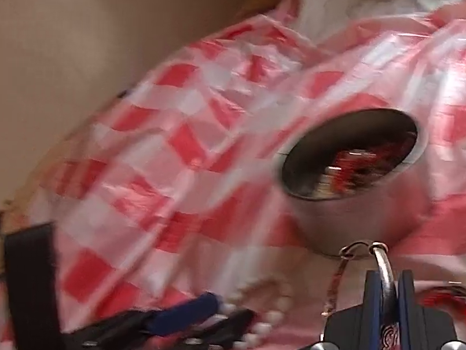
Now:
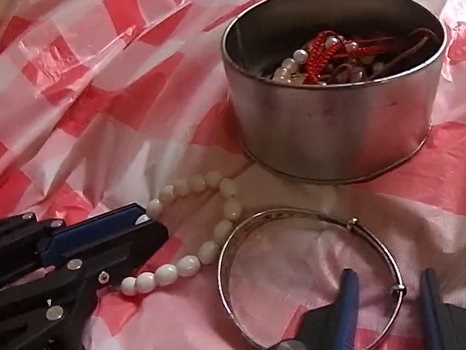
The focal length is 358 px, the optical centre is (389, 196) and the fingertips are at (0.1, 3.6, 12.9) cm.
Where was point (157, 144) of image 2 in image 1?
[242, 251]
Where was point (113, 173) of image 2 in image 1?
[210, 276]
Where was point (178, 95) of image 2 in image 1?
[251, 213]
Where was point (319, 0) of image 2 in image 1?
[338, 125]
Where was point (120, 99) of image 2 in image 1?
[208, 222]
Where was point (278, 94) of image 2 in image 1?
[320, 205]
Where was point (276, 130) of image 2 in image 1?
[324, 228]
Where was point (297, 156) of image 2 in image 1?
[342, 243]
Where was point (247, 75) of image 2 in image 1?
[298, 197]
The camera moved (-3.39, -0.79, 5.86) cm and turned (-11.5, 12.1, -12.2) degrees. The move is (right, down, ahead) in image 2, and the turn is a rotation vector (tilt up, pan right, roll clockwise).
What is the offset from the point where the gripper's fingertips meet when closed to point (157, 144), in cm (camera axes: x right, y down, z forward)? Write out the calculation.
Same point in image 1: (242, 251)
Lens distortion: too large to triangulate
Estimated depth ≈ 16.6 cm
Right of the camera ≈ -12.8 cm
Down from the camera ≈ -2.8 cm
From the fingertips = (right, down, depth) − fingertips = (-12.8, -2.8, 16.6) − (0.1, 3.6, 12.9) = (-12.9, -6.4, 3.7) cm
Would the fingertips close on that exact spot? no
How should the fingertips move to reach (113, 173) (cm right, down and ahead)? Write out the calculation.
Same point in image 1: (210, 276)
Lens distortion: too large to triangulate
Estimated depth ≈ 16.4 cm
Right of the camera ≈ -16.2 cm
Down from the camera ≈ -1.3 cm
From the fingertips = (right, down, depth) − fingertips = (-16.2, -1.3, 16.4) − (0.1, 3.6, 12.9) = (-16.3, -4.9, 3.5) cm
Would the fingertips close on that exact spot? no
